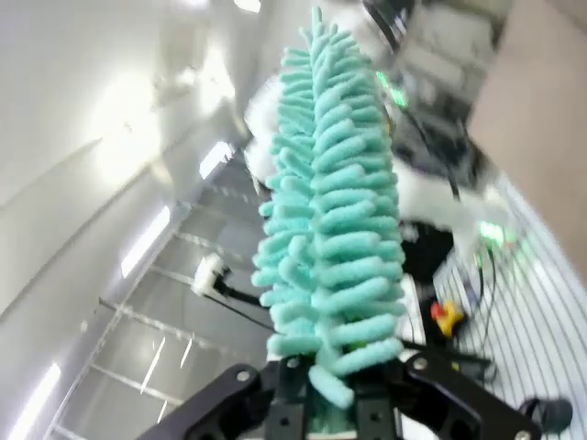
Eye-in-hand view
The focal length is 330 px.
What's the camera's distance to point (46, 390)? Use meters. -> 1.927m
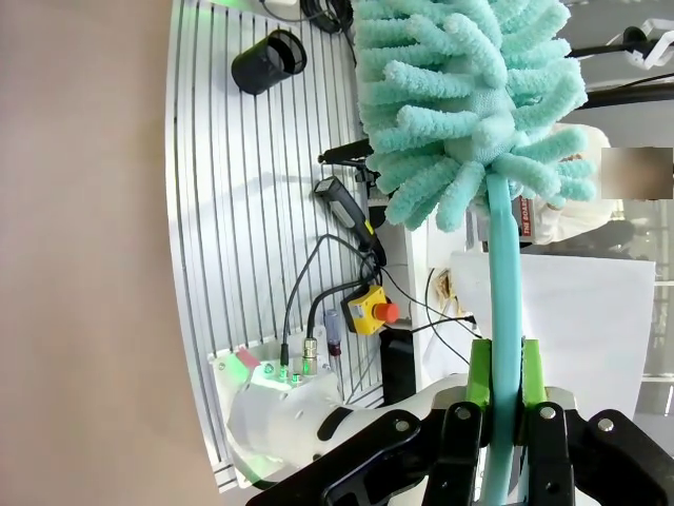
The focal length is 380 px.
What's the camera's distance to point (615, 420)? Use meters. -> 0.088m
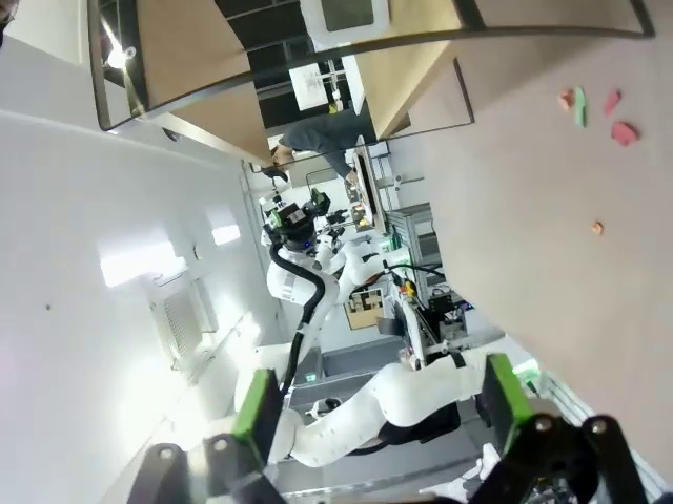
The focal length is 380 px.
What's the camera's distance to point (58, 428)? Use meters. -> 1.430m
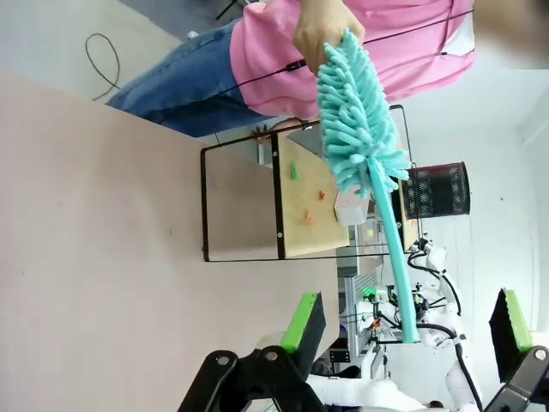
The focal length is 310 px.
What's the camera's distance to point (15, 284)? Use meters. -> 0.260m
